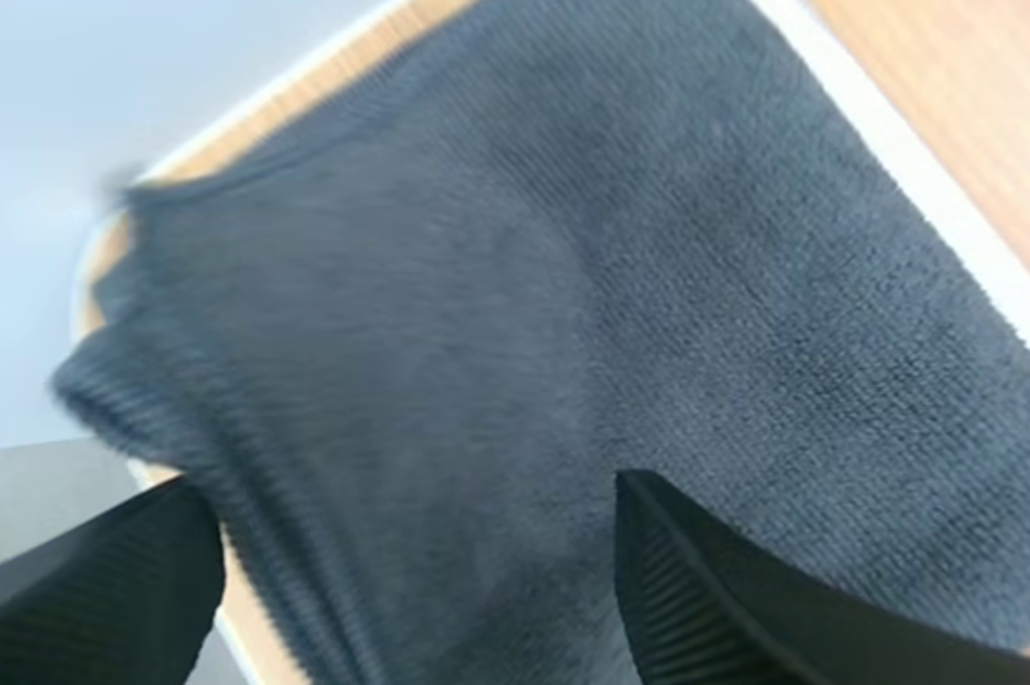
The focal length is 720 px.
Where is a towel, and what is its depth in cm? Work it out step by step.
Position in the image: (517, 328)
Edge pixels: (292, 650), (888, 174)
Apparent size = √((888 - 292)² + (650 - 174)²) = 763 px
True size ≈ 22.7 cm
Depth = focal length · true size / apparent size = 720 · 22.7 / 763 = 21.4 cm
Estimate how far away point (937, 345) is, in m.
0.20
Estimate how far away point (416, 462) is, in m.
0.22
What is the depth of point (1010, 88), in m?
0.20
